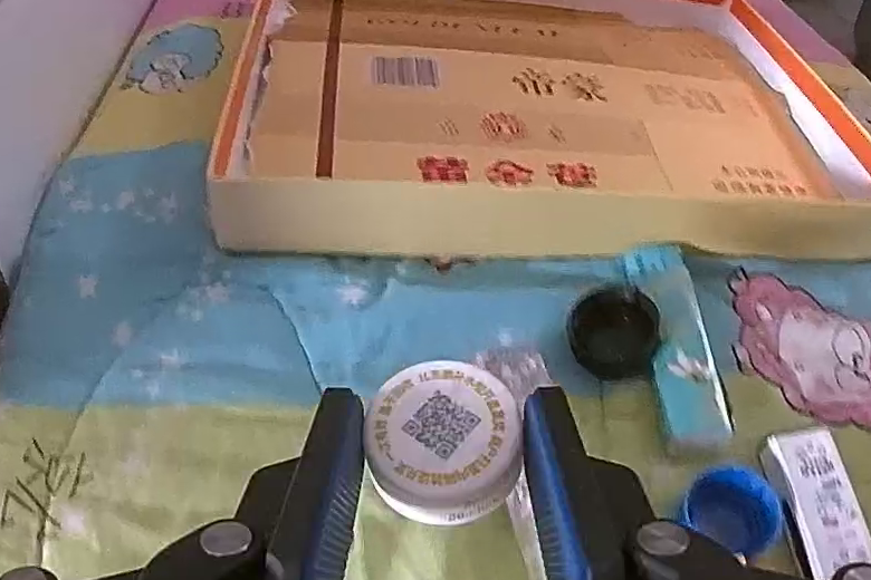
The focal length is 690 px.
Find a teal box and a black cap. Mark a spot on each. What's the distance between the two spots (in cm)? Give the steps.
Teal box: pixel (690, 378), depth ≈ 20.3 cm
Black cap: pixel (614, 330), depth ≈ 21.3 cm
Difference across the image ≈ 2.7 cm
Depth difference = 21.3 - 20.3 = 1.0 cm
Total distance = sqrt(difference across the image^2 + depth difference^2) = sqrt(2.7^2 + 1.0^2) = 2.9 cm
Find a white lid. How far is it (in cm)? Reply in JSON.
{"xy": [444, 442], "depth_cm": 11.4}
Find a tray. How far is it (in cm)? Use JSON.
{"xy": [545, 228], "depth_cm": 23.8}
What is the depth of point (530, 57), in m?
0.344
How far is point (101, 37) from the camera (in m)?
0.315
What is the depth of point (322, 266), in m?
0.231
